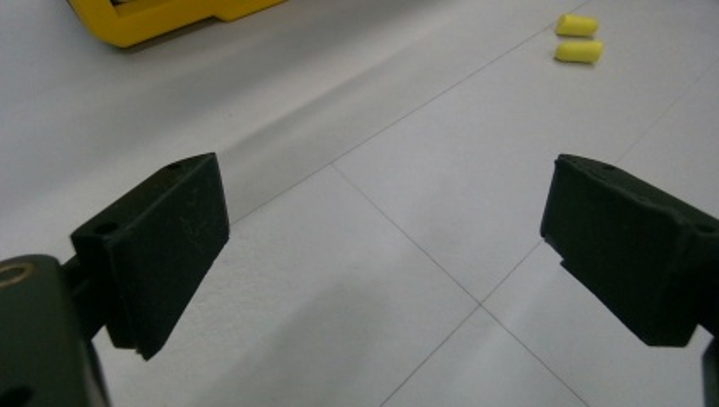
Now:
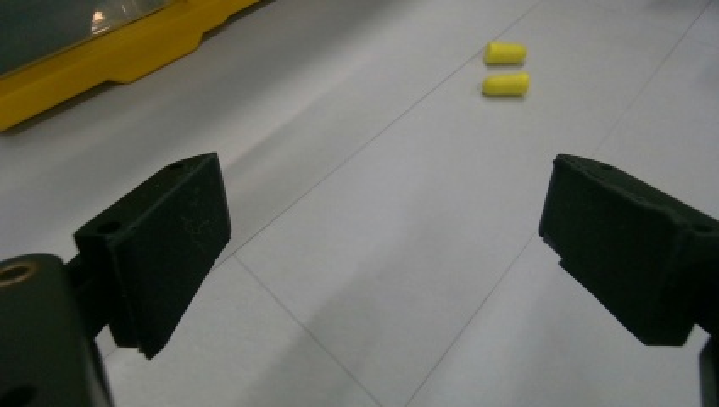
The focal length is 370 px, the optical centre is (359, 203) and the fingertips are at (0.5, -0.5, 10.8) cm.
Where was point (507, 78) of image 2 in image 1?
[581, 45]
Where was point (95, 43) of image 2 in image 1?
out of view
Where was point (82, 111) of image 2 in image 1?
[187, 40]
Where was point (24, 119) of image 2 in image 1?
[139, 41]
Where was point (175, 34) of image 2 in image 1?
out of view
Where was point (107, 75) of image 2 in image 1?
[212, 11]
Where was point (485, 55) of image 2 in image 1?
[557, 26]
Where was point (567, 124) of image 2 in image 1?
[634, 91]
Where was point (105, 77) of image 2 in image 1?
[211, 12]
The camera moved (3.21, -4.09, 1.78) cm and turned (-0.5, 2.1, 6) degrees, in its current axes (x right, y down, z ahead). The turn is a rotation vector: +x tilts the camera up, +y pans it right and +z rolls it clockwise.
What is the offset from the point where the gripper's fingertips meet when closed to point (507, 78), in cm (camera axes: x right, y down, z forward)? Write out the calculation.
Match in image 1: (581, 45)
Lens distortion: small
With the camera's turn undone = (581, 45) rotated by (0.5, -2.1, -6) degrees = (546, 23)
Disparity in y = 23 - 78 = -55 px
Pixels from centre = 23 - 203 = -180 px
Depth = (focal length * move down - pixels from centre * move ahead) / disparity = (370 * (-4.09) - (-180) * 1.78) / (-55) = (-1513.3 - (-320.4)) / (-55) = -1192.9 / (-55) = 21.7 cm
Right of the camera = (x - centre x) * depth / focal length = (507 - 359) * 21.7 / 370 = 8.7 cm
Down from the camera = (y - centre y) * depth / focal length = (78 - 203) * 21.7 / 370 = -7.3 cm
From the fingertips = (right, down, depth) - fingertips = (8.7, -7.3, 21.7) - (0.5, -0.5, 10.8) = (8.2, -6.8, 10.9) cm
Between the fingers? no
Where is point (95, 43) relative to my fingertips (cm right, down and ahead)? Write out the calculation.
Match in image 1: out of view, so can't triangulate
Depth: about 20.8 cm
Right of the camera: about -15.0 cm
Down from the camera: about -9.2 cm
From the fingertips = (right, down, depth) - fingertips = (-15.0, -9.2, 20.8) - (0.5, -0.5, 10.8) = (-15.5, -8.7, 10.0) cm
Between the fingers? no
